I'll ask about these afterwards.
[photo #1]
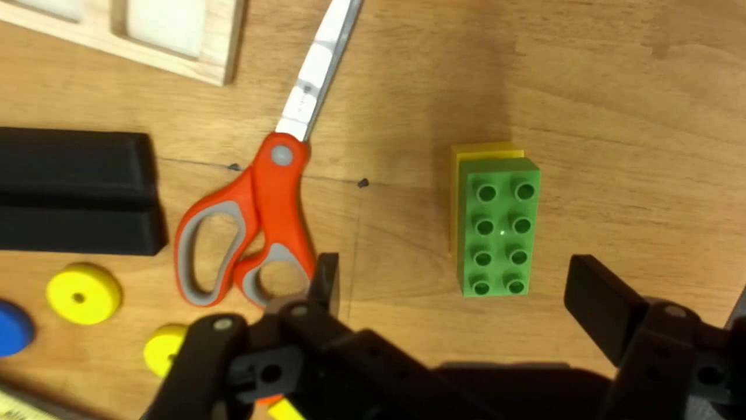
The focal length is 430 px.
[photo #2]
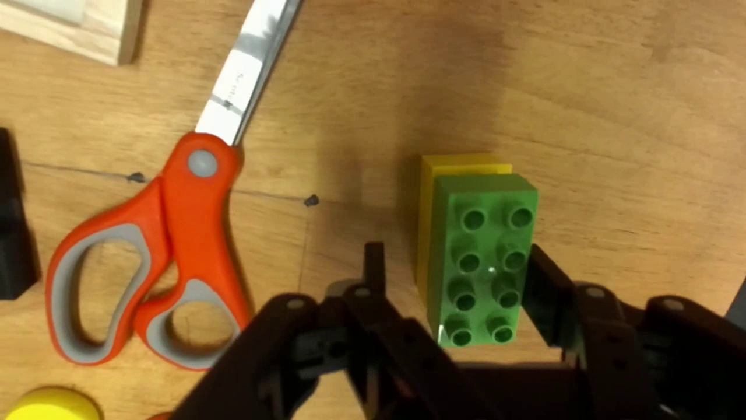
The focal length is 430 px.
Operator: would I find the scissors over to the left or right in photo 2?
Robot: left
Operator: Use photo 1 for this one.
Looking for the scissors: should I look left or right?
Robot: left
